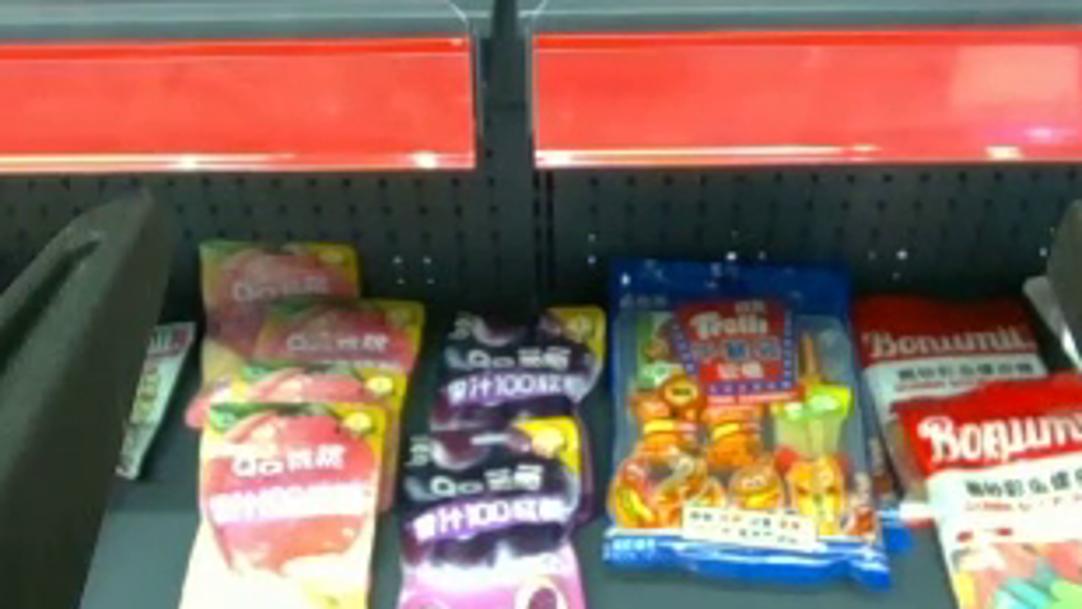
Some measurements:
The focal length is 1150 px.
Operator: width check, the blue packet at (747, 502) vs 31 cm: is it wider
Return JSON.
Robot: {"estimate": false}
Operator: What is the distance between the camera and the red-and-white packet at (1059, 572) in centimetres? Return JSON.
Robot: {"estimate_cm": 63.7}
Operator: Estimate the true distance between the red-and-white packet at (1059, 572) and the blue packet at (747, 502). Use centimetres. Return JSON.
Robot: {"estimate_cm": 17.3}
